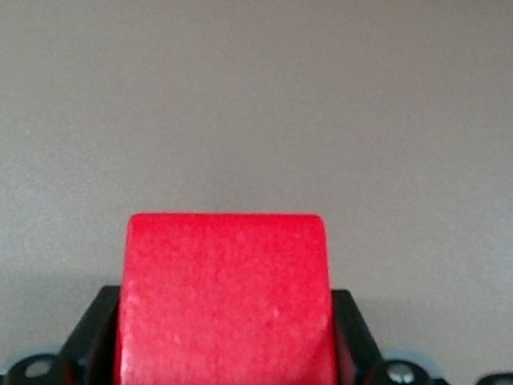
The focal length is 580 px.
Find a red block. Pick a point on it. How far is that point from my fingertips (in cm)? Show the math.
Where the fingertips would meet: at (231, 321), depth ≈ 16.4 cm
Red block: at (224, 340), depth ≈ 13.5 cm
Ahead = object depth - fingertip depth = 13.5 - 16.4 = -2.9 cm
Right of the fingertips ≈ 0.0 cm
Down from the fingertips ≈ -0.6 cm
Distance = √(ahead² + right² + down²) = √((-2.9)² + 0.0² + (-0.6)²) = 3.0 cm
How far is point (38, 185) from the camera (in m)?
0.240
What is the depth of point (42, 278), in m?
0.228
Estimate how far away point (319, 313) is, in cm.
13.9
